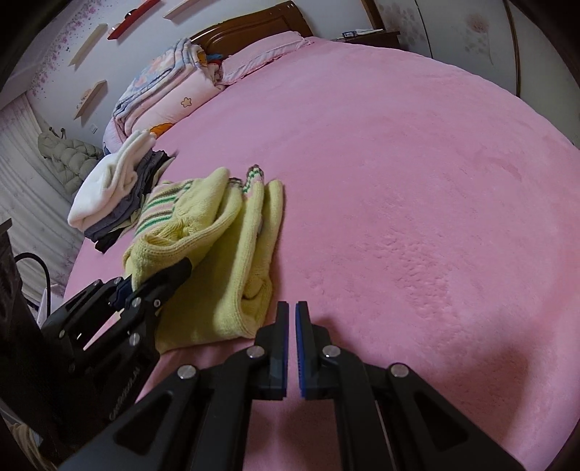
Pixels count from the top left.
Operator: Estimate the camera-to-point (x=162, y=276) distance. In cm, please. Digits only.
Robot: 12
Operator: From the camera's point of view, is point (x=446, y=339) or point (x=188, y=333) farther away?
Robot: point (x=188, y=333)
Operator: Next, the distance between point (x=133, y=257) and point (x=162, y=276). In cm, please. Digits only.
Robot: 2
